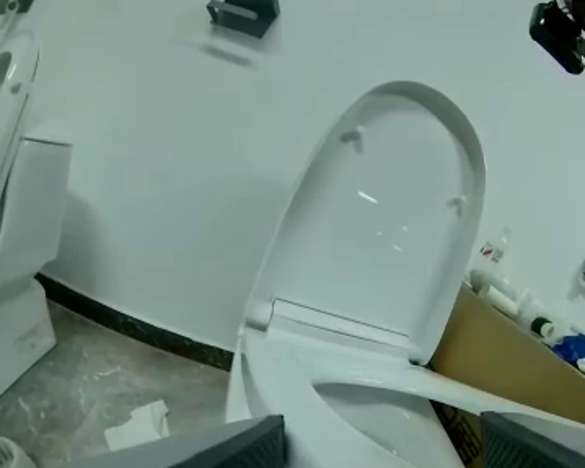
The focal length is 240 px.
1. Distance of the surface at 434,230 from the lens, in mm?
Around 455 mm
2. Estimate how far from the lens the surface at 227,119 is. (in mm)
Around 700 mm
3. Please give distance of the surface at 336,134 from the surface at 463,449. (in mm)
Around 598 mm
